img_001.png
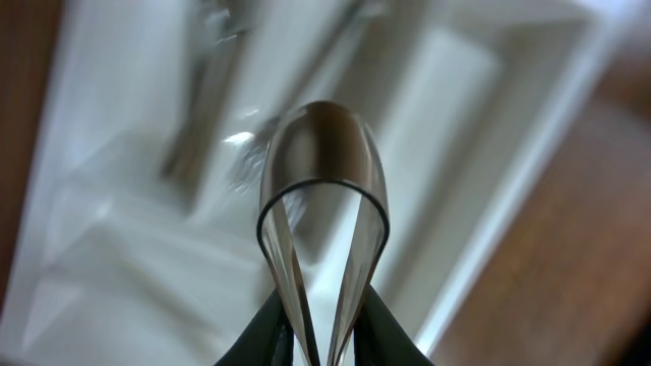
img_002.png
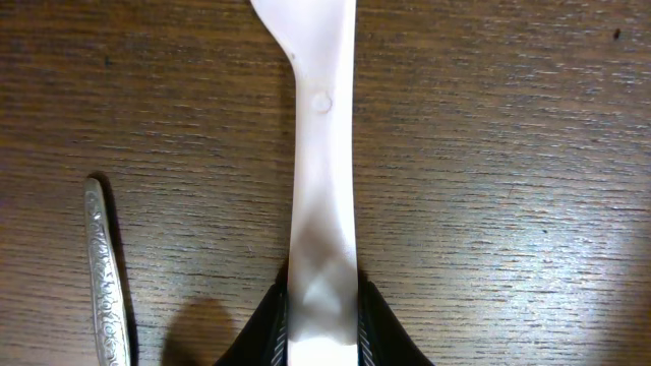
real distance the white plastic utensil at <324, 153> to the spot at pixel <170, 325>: 2.9 inches
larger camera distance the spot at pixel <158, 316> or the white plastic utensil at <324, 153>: the spot at pixel <158, 316>
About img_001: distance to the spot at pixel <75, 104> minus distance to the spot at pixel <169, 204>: -2.5 inches
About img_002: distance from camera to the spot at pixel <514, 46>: 2.8 inches
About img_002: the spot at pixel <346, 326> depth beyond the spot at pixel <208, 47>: 0.9 inches
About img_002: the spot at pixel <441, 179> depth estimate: 3.3 inches
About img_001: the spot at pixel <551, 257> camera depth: 12.2 inches
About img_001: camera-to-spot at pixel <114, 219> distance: 11.6 inches
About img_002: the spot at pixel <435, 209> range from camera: 3.4 inches
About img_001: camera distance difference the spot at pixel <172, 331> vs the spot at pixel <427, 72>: 2.1 inches
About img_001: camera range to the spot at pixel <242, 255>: 11.9 inches
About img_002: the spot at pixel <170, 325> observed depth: 4.0 inches
